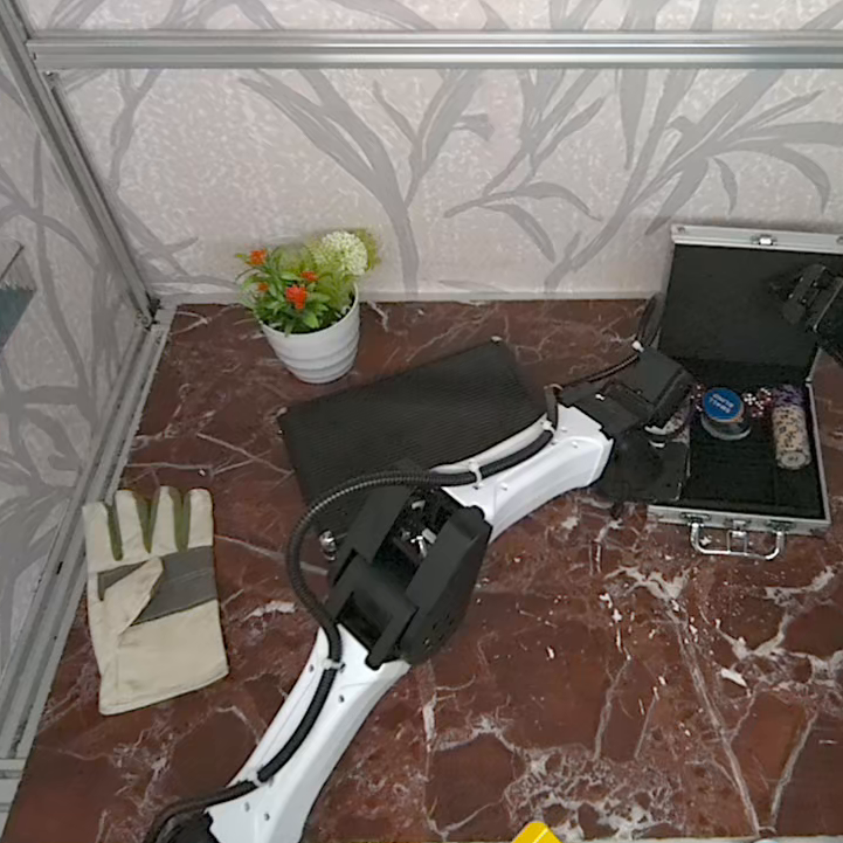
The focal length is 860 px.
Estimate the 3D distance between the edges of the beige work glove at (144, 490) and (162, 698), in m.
0.25
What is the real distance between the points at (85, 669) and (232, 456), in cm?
28.5
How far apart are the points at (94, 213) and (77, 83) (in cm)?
16.6
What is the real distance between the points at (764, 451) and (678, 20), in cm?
50.8
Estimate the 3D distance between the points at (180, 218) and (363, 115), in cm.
30.3
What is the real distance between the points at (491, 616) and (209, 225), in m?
0.65
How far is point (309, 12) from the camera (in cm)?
94.7
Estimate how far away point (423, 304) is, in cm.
122.7
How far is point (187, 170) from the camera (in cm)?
110.1
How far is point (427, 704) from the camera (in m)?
0.87
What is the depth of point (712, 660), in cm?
89.9
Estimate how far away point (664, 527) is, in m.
0.99
